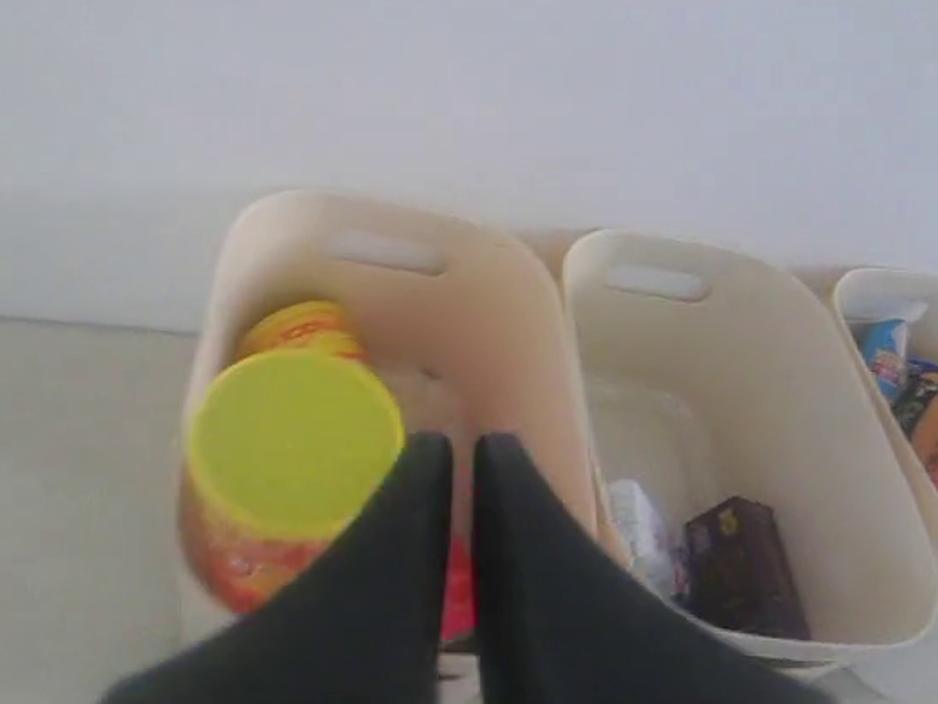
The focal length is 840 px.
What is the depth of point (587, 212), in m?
0.507
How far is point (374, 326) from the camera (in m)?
0.550
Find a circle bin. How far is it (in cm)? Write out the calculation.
Location: (708, 329)
Edge pixels: (644, 485), (862, 388)
Size in pixels = √((862 - 644)² + (485 - 388)²) = 239 px
True size ≈ 15.7 cm
Distance = focal length · true size / size in pixels = 840 · 15.7 / 239 = 55.2 cm
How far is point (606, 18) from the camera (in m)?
0.392
